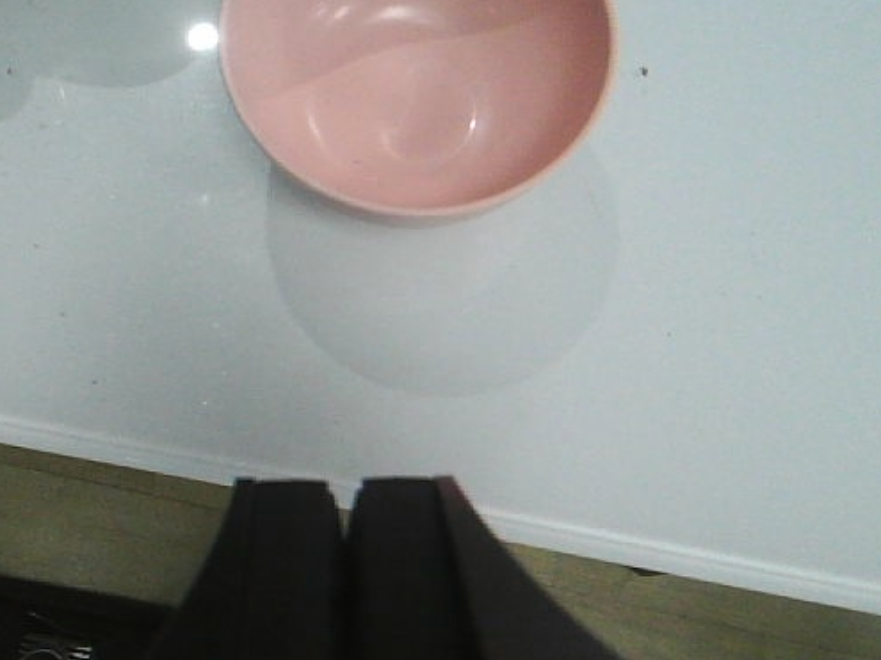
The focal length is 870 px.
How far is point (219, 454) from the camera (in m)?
0.31
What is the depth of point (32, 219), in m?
0.33
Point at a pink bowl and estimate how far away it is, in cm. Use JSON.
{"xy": [415, 48], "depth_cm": 34.2}
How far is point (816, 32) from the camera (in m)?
0.36
